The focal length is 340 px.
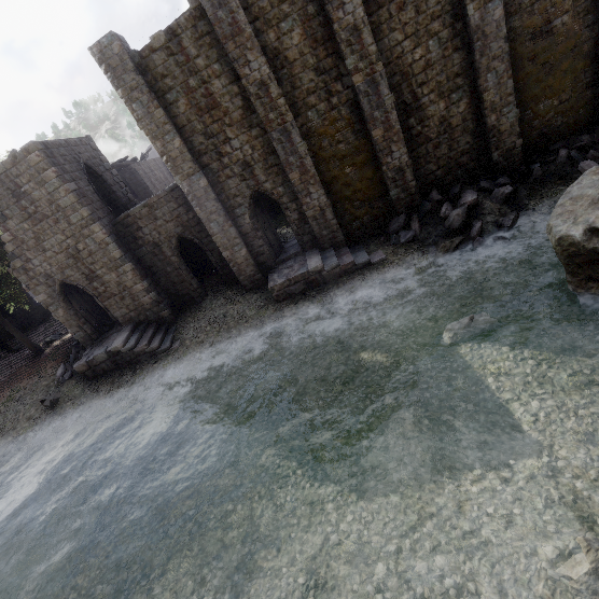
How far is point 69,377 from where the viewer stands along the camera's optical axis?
20.3m

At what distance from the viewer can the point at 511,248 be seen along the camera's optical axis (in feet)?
48.9

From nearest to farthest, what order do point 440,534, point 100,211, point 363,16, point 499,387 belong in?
point 440,534 < point 499,387 < point 363,16 < point 100,211

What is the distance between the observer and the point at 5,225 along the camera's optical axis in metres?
17.5

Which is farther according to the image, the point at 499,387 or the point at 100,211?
the point at 100,211

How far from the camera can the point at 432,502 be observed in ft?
26.8

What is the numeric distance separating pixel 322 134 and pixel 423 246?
23.6 feet

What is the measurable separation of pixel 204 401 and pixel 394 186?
1382 centimetres

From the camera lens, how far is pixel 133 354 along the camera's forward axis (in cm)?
1882

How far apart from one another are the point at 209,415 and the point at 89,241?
1150 cm

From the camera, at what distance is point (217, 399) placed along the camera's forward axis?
14.7 meters

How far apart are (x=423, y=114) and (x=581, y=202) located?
8.56 meters

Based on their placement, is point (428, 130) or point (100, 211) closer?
point (428, 130)

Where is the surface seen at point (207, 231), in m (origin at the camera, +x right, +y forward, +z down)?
(-5.21, 19.52, -3.80)

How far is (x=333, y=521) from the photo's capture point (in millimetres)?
8663

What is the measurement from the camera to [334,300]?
16.7 meters

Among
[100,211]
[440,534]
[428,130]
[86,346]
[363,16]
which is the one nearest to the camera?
[440,534]

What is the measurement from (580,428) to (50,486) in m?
19.4

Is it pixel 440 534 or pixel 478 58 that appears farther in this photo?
pixel 478 58

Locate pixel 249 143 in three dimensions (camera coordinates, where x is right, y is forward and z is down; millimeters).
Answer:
(-2413, 16831, -7380)

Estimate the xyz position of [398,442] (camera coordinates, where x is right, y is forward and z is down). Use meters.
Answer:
(2.85, 9.86, 4.16)

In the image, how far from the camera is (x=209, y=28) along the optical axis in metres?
14.8

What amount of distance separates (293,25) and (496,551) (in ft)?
61.6
